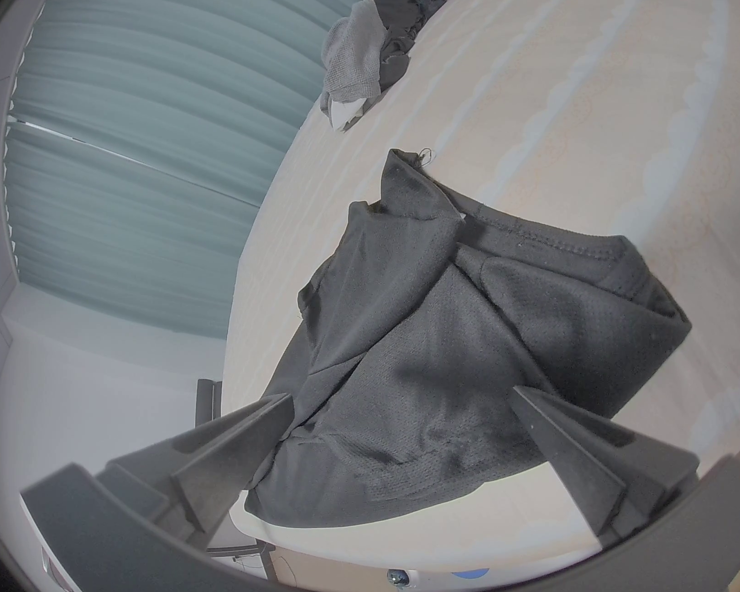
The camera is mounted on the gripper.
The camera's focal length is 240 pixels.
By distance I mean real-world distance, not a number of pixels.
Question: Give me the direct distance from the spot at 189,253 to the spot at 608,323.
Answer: Around 223.0 centimeters.

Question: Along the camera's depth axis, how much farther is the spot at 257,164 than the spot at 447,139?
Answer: Around 119.2 centimeters.

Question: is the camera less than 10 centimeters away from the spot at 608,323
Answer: Yes.

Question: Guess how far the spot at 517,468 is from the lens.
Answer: Around 7.2 centimeters.

